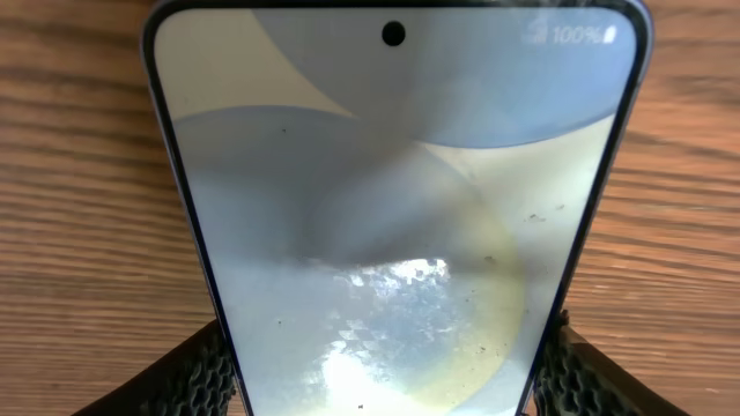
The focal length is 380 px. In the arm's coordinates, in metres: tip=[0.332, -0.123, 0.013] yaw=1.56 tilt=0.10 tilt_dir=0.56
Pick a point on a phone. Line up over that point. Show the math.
Phone: at (391, 131)
Where the gripper would land: (367, 341)
Offset right in the image ~ 0.004 m
Offset up in the image ~ 0.057 m
Image right, in the arm's axes = (cos(yaw), sin(yaw)) = (cos(1.56), sin(1.56)) = (0.011, 1.000)
Image up, in the arm's axes = (-sin(yaw), cos(yaw)) = (-1.000, 0.011)
Move = offset right * image right + offset up * image up = 0.004 * (0.011, 1.000) + 0.057 * (-1.000, 0.011) = (-0.057, 0.005) m
New position = tip + move = (0.332, -0.123) + (-0.057, 0.005) = (0.275, -0.118) m
Length of the move = sqrt((-0.057)**2 + 0.005**2) = 0.057 m
Lined up to begin with (within 0.02 m)? 0.057 >= 0.02, so no
